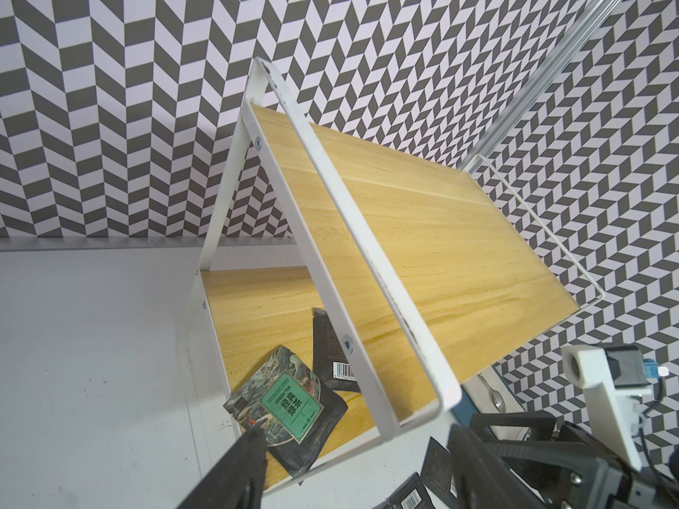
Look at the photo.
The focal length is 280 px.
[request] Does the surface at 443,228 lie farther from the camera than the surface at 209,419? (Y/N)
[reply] N.
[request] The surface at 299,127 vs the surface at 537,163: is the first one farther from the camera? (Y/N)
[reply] N.
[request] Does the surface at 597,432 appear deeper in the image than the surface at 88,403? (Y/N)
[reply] N.
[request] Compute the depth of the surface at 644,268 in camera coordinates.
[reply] That's 54.2 centimetres.
